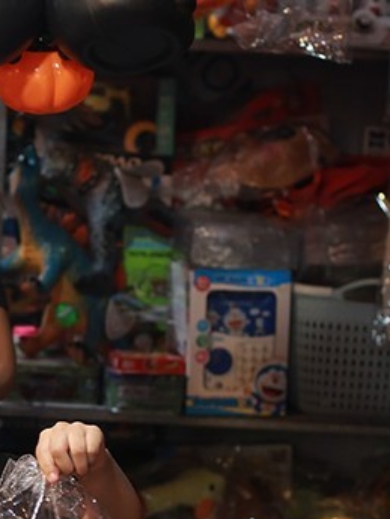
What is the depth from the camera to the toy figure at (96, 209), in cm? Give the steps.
Opposite edges: (46, 126), (105, 291)
True size across the line of sight ≈ 39.6 cm
Size in the image = √((105 - 46)² + (291 - 126)²) = 175 px
Focal length ≈ 1530 px
Depth = focal length × true size / size in the image = 1530 × 39.6 / 175 = 346.2 cm
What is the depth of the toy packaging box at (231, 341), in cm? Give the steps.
Opposite edges: (239, 269), (239, 415)
True size across the line of sight ≈ 31.0 cm
Size in the image = 415 - 269 = 146 px
Depth = focal length × true size / size in the image = 1530 × 31.0 / 146 = 324.9 cm
